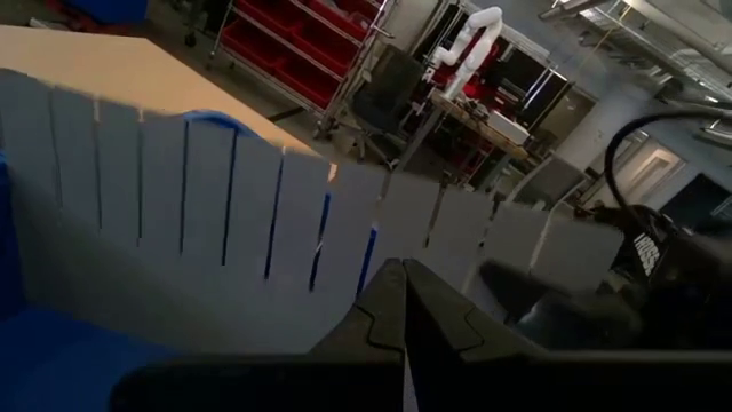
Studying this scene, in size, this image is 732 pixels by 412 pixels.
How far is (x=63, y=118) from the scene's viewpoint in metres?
0.261

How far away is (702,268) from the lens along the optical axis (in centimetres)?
19.7

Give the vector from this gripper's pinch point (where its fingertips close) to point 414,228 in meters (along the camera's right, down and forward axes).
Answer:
(0.020, -0.007, 0.130)

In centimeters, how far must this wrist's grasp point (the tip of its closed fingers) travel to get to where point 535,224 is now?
14.8

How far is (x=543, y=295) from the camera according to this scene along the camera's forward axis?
0.748 feet

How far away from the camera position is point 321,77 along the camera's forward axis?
11.126 ft

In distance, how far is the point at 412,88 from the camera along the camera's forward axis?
11.320 ft

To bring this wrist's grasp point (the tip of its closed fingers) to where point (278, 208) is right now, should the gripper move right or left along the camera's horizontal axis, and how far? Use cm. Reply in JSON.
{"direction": "left", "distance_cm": 7.2}

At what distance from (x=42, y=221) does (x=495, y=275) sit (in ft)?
1.165

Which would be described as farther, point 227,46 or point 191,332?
point 227,46

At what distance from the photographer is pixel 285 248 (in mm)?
264

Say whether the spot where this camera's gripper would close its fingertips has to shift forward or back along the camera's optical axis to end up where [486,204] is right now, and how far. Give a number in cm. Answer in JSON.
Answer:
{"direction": "forward", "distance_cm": 11.8}

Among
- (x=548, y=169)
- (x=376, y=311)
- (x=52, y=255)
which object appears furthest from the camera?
(x=548, y=169)

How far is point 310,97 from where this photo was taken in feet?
11.092

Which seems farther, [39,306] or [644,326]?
[39,306]

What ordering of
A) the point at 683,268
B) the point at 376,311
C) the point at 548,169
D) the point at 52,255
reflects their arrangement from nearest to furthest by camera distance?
1. the point at 376,311
2. the point at 683,268
3. the point at 52,255
4. the point at 548,169

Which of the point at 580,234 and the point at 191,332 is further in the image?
the point at 191,332

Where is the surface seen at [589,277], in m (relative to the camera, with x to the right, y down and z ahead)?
(0.134, 0.041, 0.224)

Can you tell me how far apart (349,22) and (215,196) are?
3.279 m

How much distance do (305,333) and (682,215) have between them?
6.404 meters

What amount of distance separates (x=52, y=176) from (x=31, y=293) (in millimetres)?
129

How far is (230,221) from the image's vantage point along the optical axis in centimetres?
26.6

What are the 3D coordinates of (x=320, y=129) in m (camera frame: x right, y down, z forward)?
(-0.448, -0.743, 3.464)

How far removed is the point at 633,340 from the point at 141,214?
1.109 feet

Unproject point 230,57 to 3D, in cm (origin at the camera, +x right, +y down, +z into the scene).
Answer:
(-127.0, -139.1, 337.9)

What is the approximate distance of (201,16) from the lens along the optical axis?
3556mm

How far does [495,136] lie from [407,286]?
252.7cm
